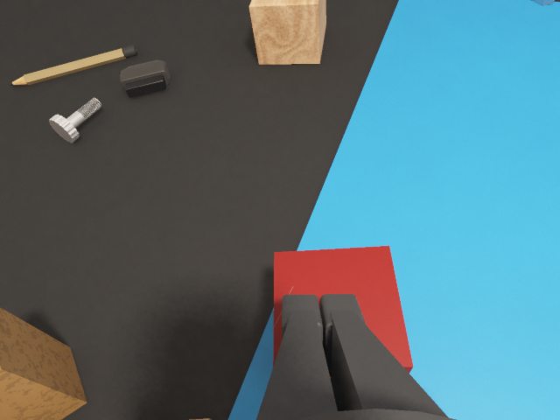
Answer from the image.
forward reach from the jaw tips to the pencil - 22.8 cm
forward reach from the jaw tips to the block at pixel column 289, row 31 - 18.9 cm
forward reach from the jaw tips to the plug - 19.6 cm
forward reach from the jaw tips to the bolt - 16.2 cm
forward reach from the jaw tips to pixel column 546, row 227 - 7.5 cm
forward reach from the jaw tips to pixel column 151, row 365 - 4.1 cm
Euclidean distance to pixel column 519, row 216 from fingertips - 13.2 cm
left/right shift for the plug - Left by 10.9 cm
